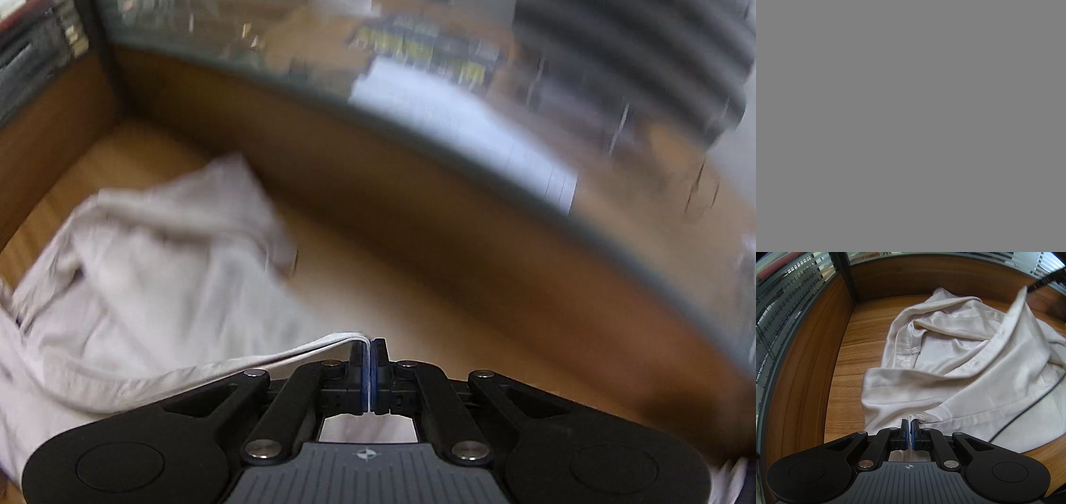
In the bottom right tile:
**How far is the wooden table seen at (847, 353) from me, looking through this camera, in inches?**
10.5 inches.

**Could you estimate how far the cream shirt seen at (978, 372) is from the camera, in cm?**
18.7 centimeters.

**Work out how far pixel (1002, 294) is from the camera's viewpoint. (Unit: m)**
0.313 meters.

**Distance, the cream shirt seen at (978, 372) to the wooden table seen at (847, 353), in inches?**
9.6 inches.

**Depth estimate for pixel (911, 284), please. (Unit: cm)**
31.4 centimeters.

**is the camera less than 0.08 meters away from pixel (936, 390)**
No.

